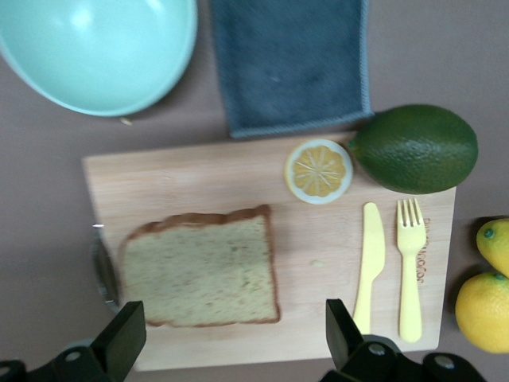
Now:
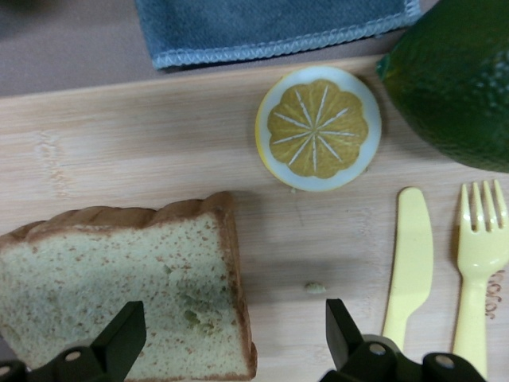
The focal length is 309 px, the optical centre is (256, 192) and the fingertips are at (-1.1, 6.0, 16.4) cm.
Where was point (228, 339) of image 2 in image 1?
[266, 294]
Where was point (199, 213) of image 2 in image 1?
[254, 216]
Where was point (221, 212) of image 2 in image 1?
[267, 215]
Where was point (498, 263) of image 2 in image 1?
[420, 246]
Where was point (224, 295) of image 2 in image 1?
[265, 264]
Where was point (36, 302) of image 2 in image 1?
[151, 270]
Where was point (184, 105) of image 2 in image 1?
[246, 156]
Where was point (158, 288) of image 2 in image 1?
[226, 260]
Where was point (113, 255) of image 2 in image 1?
[202, 240]
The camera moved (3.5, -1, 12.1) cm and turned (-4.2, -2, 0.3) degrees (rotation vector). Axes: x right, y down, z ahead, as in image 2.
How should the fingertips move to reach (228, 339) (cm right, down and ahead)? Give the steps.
In image 1: (266, 294)
Lens distortion: small
With the camera's turn undone = (266, 294) rotated by (4.2, 2, -0.3) degrees = (277, 270)
Parallax in y = 270 - 339 = -69 px
Pixels from centre = 270 - 192 = 78 px
Depth = (focal length × move down - pixels from centre × move ahead) / parallax = (309 × (-1) - 78 × 12.1) / (-69) = (-309 - 943.8) / (-69) = -1252.8 / (-69) = 18.2 cm
Right of the camera = (x - centre x) × depth / focal length = (228 - 256) × 18.2 / 309 = -1.6 cm
Down from the camera = (y - centre y) × depth / focal length = (339 - 192) × 18.2 / 309 = 8.7 cm
Offset = (right, down, depth) - fingertips = (-1.6, 8.7, 18.2) - (-1.1, 6.0, 16.4) = (-0.5, 2.7, 1.8) cm
Between the fingers? no
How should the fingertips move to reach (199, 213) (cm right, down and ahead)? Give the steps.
In image 1: (254, 216)
Lens distortion: small
With the camera's turn undone = (254, 216) rotated by (4.2, 2, -0.3) degrees = (265, 193)
Parallax in x = 265 - 199 = 66 px
Pixels from centre = 265 - 256 = 9 px
Depth = (focal length × move right - pixels from centre × move ahead) / parallax = (309 × 3.5 - 9 × 12.1) / 66 = (1081.5 - 108.9) / 66 = 972.6 / 66 = 14.7 cm
Right of the camera = (x - centre x) × depth / focal length = (199 - 256) × 14.7 / 309 = -2.7 cm
Down from the camera = (y - centre y) × depth / focal length = (213 - 192) × 14.7 / 309 = 1.0 cm
Offset = (right, down, depth) - fingertips = (-2.7, 1.0, 14.7) - (-1.1, 6.0, 16.4) = (-1.6, -5.0, -1.7) cm
Between the fingers? no
